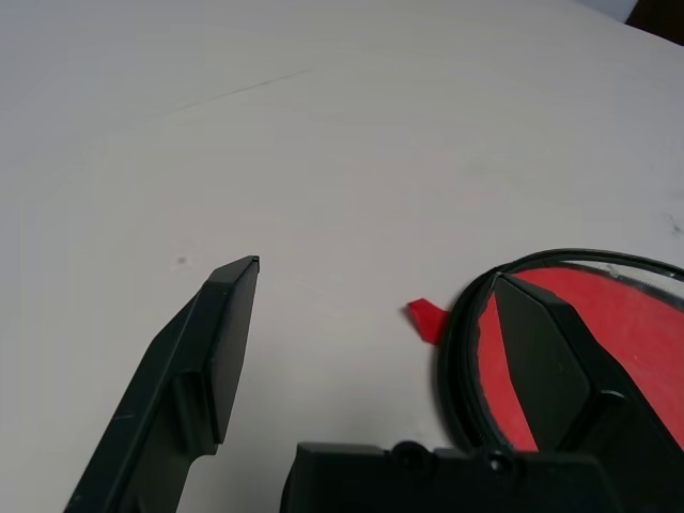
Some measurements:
| the point at (x=603, y=259) observed depth (cm) | 27.9 |
| the point at (x=373, y=416) range from camera (cm) | 21.1 |
| the point at (x=87, y=425) observed depth (cm) | 19.7 |
| range to the point at (x=17, y=492) (cm) | 17.9 |
| range to the point at (x=43, y=479) (cm) | 18.2 |
